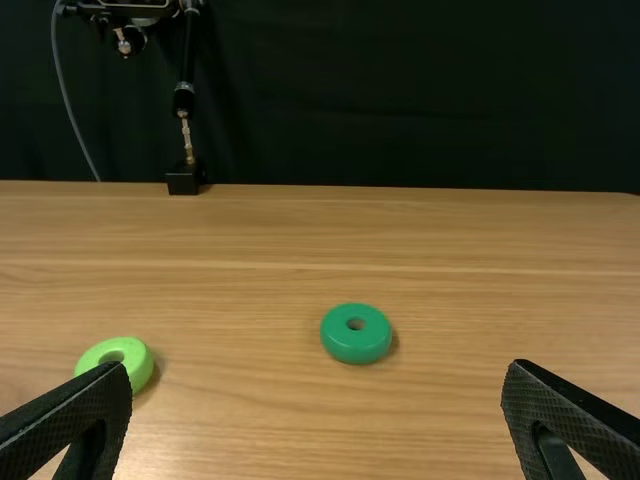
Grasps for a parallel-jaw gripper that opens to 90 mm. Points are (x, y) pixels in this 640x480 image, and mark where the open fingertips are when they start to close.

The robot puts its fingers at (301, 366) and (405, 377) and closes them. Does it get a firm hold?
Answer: No

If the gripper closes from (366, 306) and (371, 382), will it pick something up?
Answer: Yes

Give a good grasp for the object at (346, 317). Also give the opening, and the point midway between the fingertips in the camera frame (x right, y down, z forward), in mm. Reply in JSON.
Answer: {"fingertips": [[308, 335], [403, 344]], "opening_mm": 78, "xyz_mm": [35, 81, 322]}

